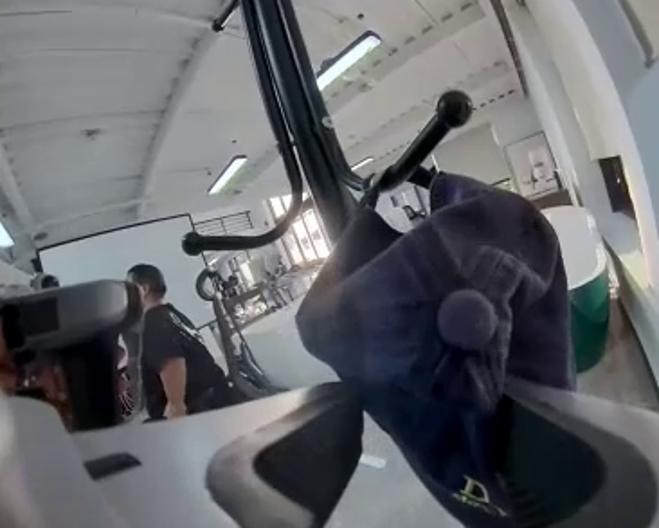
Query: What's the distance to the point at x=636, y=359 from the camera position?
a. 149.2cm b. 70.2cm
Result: b. 70.2cm
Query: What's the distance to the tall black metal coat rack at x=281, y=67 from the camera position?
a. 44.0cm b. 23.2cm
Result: b. 23.2cm
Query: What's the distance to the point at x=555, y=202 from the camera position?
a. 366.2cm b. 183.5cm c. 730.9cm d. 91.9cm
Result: b. 183.5cm
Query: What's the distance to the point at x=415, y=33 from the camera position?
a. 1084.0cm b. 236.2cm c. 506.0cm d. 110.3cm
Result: b. 236.2cm
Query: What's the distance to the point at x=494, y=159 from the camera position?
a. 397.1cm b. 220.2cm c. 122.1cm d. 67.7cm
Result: a. 397.1cm
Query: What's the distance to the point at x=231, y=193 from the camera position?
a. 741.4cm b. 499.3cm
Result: b. 499.3cm
